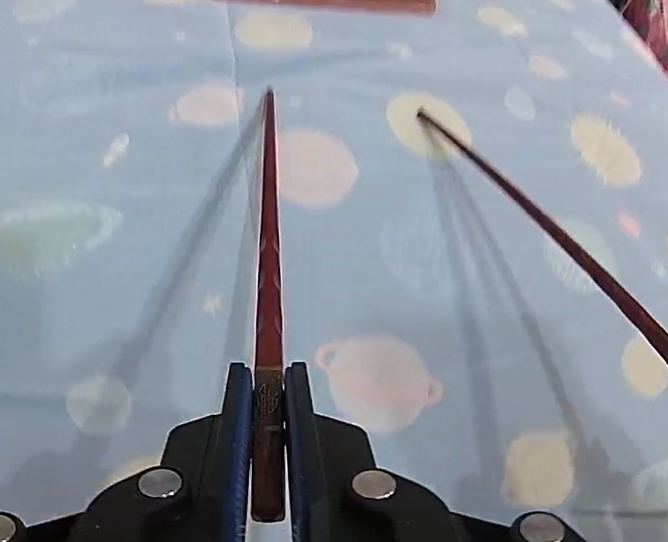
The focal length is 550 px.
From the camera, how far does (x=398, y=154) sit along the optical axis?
0.286 metres

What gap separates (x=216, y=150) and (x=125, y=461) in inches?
6.08

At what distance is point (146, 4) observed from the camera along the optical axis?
1.034ft

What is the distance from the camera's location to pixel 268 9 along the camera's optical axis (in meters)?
0.337

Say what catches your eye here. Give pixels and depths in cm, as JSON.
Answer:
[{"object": "blue planet-print tablecloth", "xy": [2, 212], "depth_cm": 21.2}]

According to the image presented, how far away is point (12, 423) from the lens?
0.169 m

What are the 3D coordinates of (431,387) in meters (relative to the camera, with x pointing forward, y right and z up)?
(0.219, 0.041, -0.048)

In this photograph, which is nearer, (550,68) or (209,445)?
(209,445)

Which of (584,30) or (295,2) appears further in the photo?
(584,30)

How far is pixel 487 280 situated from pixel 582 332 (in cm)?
5.8

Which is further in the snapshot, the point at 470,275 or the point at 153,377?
the point at 470,275

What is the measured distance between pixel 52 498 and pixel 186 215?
0.438ft

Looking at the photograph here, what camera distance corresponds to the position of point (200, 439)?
0.094 meters

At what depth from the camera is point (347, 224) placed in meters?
0.253

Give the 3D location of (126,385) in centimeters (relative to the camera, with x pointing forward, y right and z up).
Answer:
(19.0, -7.6, -4.4)

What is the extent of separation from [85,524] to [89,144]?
0.729 ft

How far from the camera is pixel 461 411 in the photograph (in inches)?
8.51

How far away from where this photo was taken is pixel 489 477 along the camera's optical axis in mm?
203
